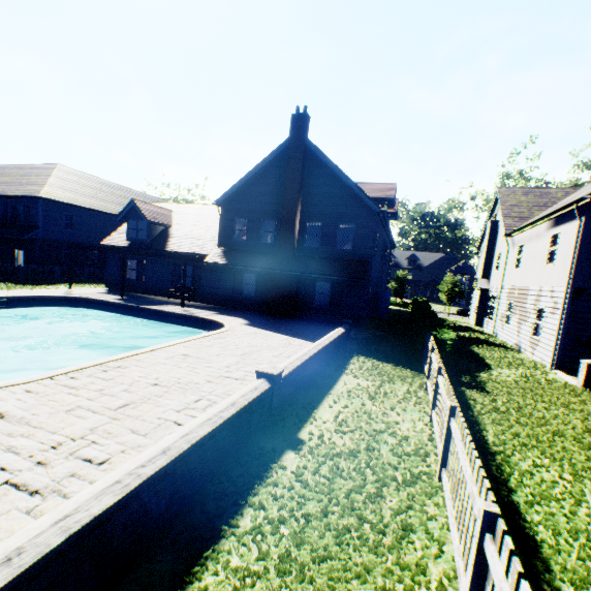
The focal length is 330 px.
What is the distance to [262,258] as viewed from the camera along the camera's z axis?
2097 cm

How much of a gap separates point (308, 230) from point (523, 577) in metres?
24.7

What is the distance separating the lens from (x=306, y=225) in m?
20.6

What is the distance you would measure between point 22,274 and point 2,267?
1.38 meters

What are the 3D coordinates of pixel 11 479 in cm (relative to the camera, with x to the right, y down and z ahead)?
(-354, 230, 393)

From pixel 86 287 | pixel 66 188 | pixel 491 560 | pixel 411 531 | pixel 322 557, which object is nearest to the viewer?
pixel 491 560

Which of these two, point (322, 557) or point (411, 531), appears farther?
point (411, 531)

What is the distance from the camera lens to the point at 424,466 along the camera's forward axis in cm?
552

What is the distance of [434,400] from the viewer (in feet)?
24.0

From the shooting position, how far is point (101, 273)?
3088 cm

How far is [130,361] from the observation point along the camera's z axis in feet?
29.5

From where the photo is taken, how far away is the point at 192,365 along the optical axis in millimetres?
9245

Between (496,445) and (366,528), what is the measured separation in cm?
407

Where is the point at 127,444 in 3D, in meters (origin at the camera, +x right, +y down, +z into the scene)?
(-2.62, 2.33, 4.99)

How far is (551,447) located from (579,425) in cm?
230

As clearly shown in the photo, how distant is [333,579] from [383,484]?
1.86 meters

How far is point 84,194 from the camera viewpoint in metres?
33.1

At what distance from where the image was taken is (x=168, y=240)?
24755 millimetres

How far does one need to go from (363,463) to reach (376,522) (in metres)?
1.41

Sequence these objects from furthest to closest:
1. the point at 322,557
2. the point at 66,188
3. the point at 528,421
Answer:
the point at 66,188 > the point at 528,421 > the point at 322,557

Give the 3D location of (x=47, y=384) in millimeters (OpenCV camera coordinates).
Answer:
(-5299, 1909, 6805)

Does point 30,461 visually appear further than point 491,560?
Yes

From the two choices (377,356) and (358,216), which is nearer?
(377,356)
